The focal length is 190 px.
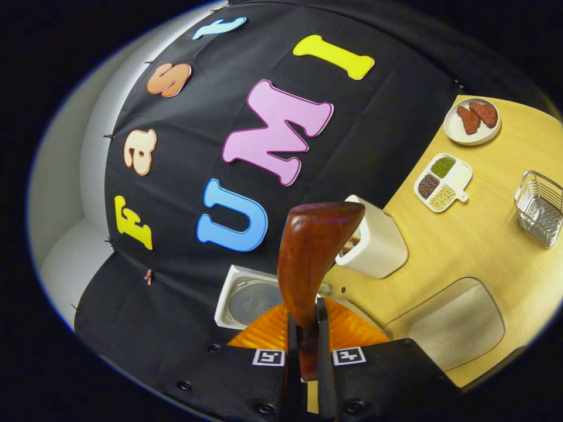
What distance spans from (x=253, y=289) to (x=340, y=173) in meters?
0.495

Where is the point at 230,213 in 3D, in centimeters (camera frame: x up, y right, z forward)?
(-0.9, -20.7, 73.3)

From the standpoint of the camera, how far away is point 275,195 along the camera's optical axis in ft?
2.213

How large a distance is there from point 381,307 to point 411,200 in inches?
13.99

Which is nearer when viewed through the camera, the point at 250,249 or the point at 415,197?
the point at 415,197

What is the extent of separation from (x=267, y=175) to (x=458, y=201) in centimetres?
58.5

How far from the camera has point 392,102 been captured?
44.0cm

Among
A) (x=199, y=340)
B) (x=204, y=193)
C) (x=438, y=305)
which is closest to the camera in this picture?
(x=438, y=305)

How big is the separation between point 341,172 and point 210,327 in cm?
131.4

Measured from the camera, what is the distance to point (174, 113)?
0.568 meters

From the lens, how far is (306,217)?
7.4 cm

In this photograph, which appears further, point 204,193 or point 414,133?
point 204,193

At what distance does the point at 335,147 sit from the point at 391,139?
20.3 centimetres

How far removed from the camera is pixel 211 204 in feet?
2.377

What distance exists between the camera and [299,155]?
59.3 centimetres

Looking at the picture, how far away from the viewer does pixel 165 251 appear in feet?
2.744

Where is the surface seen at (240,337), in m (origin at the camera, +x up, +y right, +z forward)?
(-0.080, -0.027, 0.081)

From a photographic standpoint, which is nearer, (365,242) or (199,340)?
(365,242)

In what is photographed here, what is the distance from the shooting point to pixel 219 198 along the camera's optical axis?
0.708 meters

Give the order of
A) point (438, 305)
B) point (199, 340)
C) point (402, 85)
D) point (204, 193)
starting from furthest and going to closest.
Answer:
point (199, 340)
point (204, 193)
point (402, 85)
point (438, 305)

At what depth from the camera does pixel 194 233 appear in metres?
0.800

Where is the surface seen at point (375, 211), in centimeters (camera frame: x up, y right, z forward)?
(0.0, 25.5, 46.8)

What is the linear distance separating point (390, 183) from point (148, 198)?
106.6 centimetres
